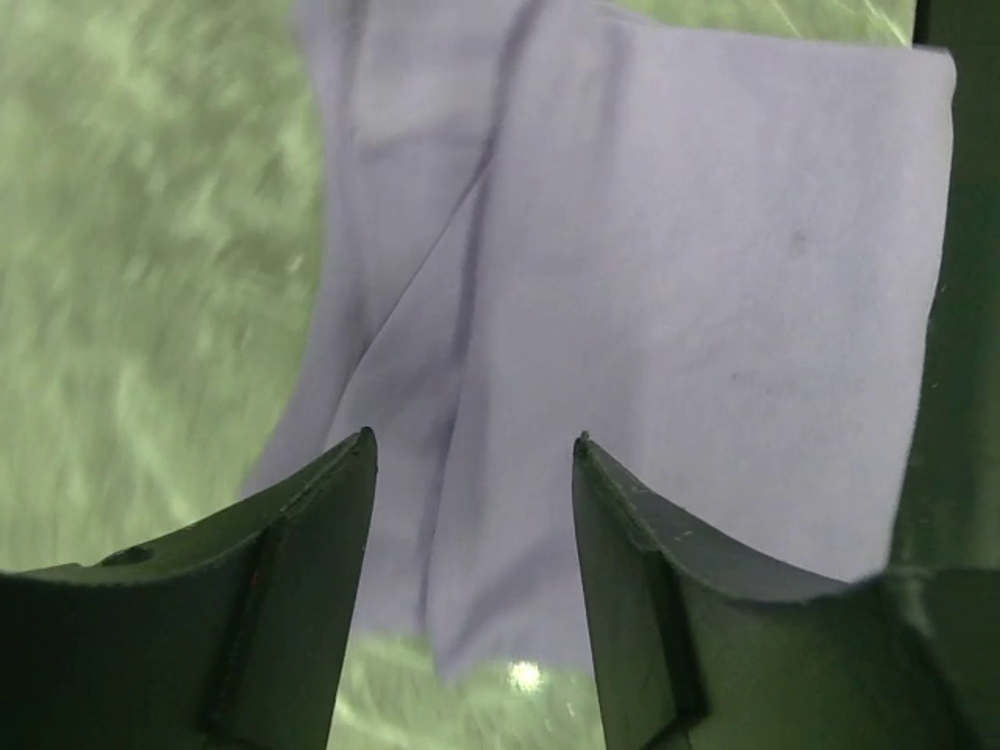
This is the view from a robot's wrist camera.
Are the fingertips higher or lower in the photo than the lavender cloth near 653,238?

In the photo, the fingertips appear lower than the lavender cloth near 653,238.

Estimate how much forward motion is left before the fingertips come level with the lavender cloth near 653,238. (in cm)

The forward offset of the lavender cloth near 653,238 from the gripper's fingertips along the approach axis is 11.0 cm.

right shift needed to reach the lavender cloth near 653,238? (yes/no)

Yes

